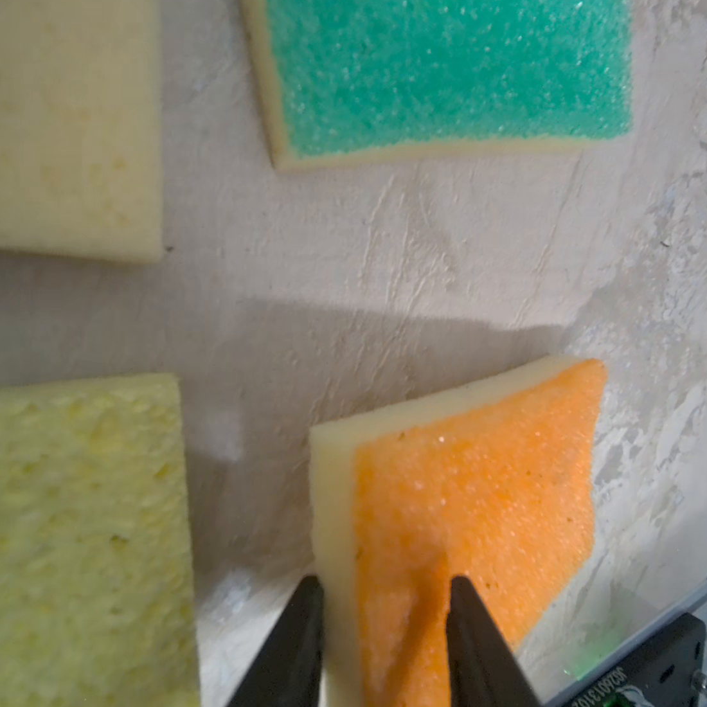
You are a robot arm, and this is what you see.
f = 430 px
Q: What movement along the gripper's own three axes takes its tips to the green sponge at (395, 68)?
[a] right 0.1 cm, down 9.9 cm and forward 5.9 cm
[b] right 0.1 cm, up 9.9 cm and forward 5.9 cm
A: [b] right 0.1 cm, up 9.9 cm and forward 5.9 cm
